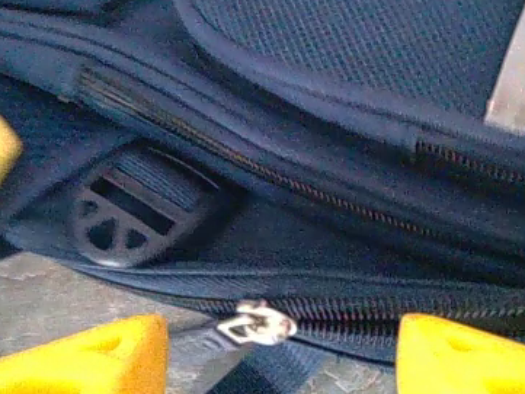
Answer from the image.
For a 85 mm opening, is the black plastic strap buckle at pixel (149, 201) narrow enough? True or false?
true
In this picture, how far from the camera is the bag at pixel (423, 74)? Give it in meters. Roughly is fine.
0.14 m
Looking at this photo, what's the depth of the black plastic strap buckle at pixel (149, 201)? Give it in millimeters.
148 mm
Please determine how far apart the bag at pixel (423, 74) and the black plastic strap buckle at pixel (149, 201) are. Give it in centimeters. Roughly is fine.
8 cm
